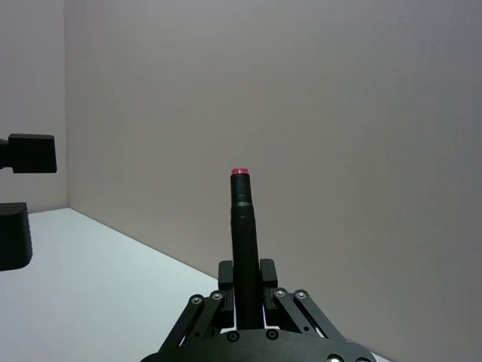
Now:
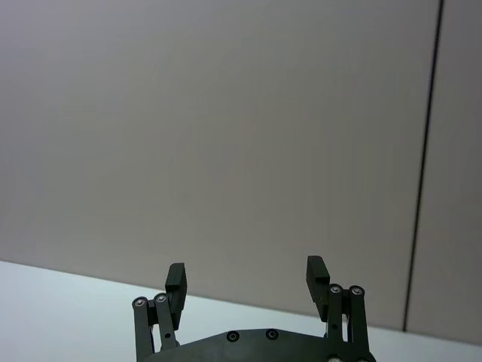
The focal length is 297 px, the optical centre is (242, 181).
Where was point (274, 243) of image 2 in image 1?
[362, 241]
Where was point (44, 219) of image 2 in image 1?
[122, 171]
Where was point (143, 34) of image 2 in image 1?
out of view
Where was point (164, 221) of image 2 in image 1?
hidden
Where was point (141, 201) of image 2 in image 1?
[221, 169]
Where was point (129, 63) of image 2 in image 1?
[244, 22]
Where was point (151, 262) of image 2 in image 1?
[215, 235]
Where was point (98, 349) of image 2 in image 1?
[150, 305]
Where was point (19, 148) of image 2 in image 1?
[117, 98]
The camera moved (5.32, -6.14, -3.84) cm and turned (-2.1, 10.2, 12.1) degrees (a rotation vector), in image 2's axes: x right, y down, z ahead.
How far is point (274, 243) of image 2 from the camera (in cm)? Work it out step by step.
In image 1: (362, 241)
Lens distortion: small
With the camera's turn undone = (362, 241) rotated by (2.1, -10.2, -12.1) degrees = (312, 207)
Shift in x = 312 - 274 = 38 px
Pixels from centre = 312 - 242 = 70 px
Depth = (focal length · move right - pixels from centre · move ahead) / shift = (297 · 5.32 - 70 · (-3.84)) / 38 = (1580.04 - (-268.8)) / 38 = 1848.84 / 38 = 48.7 cm
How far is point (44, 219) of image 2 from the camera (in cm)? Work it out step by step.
In image 1: (122, 171)
Lens distortion: small
With the camera's turn undone = (122, 171) rotated by (2.1, -10.2, -12.1) degrees = (55, 192)
Shift in y = 192 - 219 = -27 px
Pixels from centre = 192 - 181 = 11 px
Depth = (focal length · move down - pixels from centre · move ahead) / shift = (297 · (-6.14) - 11 · (-3.84)) / (-27) = (-1823.58 - (-42.24)) / (-27) = -1781.34 / (-27) = 66.0 cm
